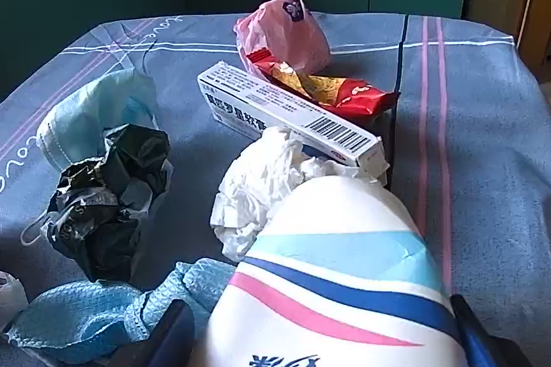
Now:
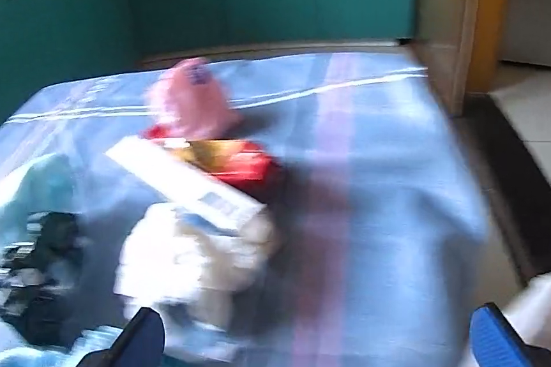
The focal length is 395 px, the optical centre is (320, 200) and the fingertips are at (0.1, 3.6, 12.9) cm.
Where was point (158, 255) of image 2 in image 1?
[266, 182]
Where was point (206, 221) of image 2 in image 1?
[316, 149]
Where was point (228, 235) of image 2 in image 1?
[343, 164]
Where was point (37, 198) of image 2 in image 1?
[109, 115]
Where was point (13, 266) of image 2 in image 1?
[76, 185]
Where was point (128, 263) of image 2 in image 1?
[228, 191]
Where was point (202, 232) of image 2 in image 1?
[316, 158]
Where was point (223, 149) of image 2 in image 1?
[325, 84]
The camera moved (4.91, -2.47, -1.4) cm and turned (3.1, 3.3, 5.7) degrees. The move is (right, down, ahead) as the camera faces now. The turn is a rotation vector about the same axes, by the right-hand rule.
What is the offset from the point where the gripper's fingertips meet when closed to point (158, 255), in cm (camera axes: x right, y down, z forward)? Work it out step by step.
Match in image 1: (266, 182)
Lens distortion: too large to triangulate
Estimated depth ≈ 18.0 cm
Right of the camera ≈ -7.9 cm
Down from the camera ≈ 2.7 cm
Offset = (right, down, depth) - fingertips = (-7.9, 2.7, 18.0) - (0.1, 3.6, 12.9) = (-8.0, -0.9, 5.1) cm
Between the fingers? no
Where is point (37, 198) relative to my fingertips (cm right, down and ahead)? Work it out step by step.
Match in image 1: (109, 115)
Lens distortion: too large to triangulate
Estimated depth ≈ 20.8 cm
Right of the camera ≈ -18.4 cm
Down from the camera ≈ -0.2 cm
Offset = (right, down, depth) - fingertips = (-18.4, -0.2, 20.8) - (0.1, 3.6, 12.9) = (-18.5, -3.8, 7.9) cm
Between the fingers? no
